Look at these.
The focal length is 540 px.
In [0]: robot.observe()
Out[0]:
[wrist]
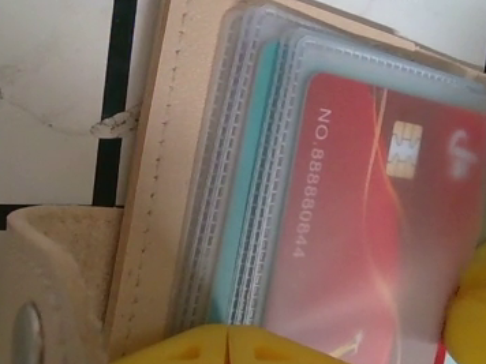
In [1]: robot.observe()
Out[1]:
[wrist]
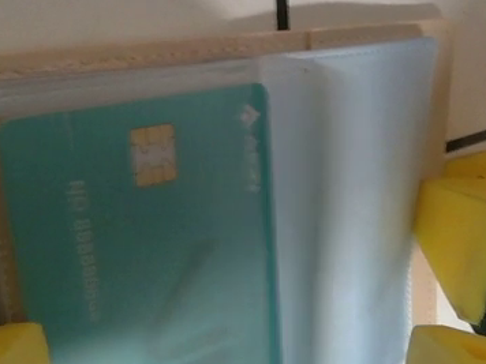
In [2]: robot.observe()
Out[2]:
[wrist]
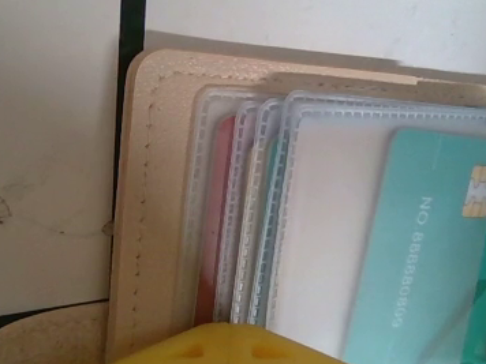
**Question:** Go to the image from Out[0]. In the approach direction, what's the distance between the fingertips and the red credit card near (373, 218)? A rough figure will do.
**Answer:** 1 in

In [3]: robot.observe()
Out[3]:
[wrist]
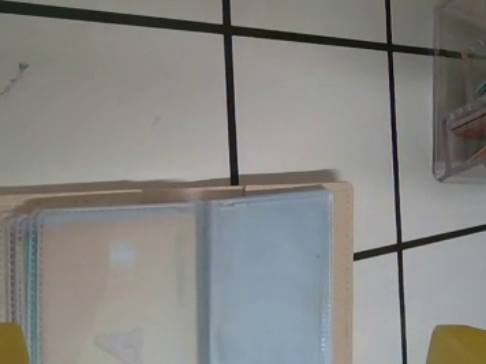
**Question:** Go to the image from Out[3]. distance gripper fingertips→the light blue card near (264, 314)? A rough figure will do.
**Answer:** 5 in

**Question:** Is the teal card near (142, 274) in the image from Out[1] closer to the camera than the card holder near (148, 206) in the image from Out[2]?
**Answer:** no

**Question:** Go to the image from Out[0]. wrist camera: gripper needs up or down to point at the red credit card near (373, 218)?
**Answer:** up

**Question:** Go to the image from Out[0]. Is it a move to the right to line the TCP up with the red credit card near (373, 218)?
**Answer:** yes

